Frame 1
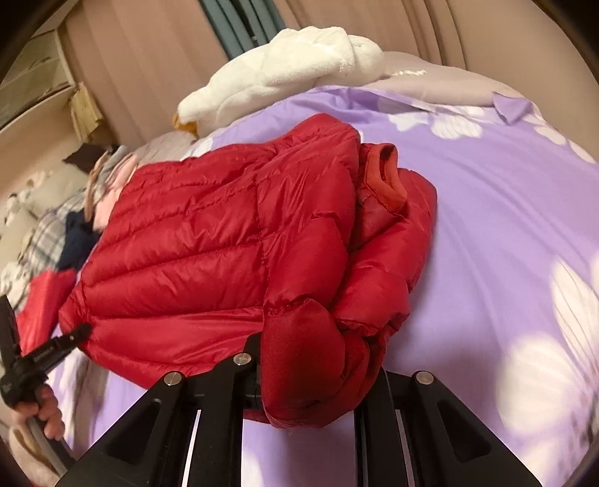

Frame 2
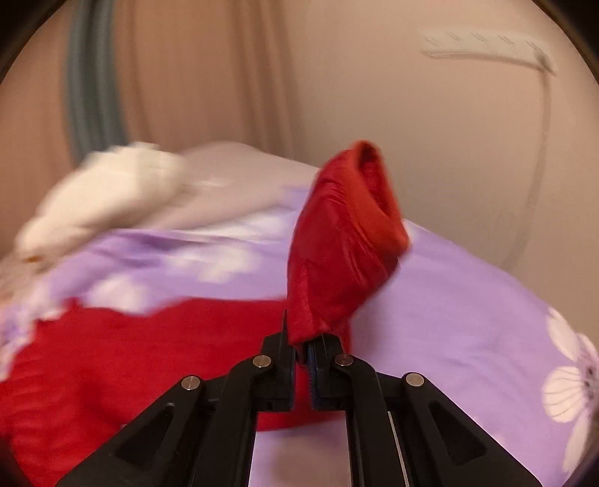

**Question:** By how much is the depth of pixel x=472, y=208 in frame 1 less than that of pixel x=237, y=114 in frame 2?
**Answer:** 36.0 in

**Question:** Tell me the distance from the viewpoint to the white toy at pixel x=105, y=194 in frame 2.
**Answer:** around 15.3 in

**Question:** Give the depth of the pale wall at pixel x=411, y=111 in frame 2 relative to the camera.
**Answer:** around 26.6 in

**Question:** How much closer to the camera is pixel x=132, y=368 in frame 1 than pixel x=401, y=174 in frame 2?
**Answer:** 29.5 in

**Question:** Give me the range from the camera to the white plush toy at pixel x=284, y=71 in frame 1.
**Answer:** around 14.9 in

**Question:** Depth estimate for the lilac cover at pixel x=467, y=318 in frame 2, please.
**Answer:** around 8.5 in

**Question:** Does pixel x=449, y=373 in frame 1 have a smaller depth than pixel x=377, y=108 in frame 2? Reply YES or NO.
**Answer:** YES

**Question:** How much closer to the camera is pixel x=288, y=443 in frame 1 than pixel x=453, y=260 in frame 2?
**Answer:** 7.8 in

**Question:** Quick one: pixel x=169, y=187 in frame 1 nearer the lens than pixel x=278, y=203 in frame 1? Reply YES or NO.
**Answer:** NO

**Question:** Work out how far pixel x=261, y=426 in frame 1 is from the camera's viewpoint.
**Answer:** around 4.5 in

